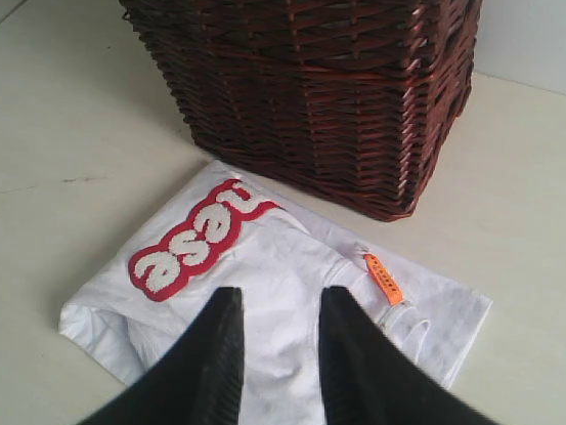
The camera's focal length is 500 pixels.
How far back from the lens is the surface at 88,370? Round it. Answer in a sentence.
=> Looking through the camera, the surface at 88,370 is about 50 cm away.
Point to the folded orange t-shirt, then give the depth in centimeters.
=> The camera can't see the folded orange t-shirt from here.
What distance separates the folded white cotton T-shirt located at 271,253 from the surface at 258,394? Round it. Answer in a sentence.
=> The estimated distance from the surface at 258,394 to the folded white cotton T-shirt located at 271,253 is 13 cm.
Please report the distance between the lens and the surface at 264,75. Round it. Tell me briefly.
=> The depth of the surface at 264,75 is 42 cm.
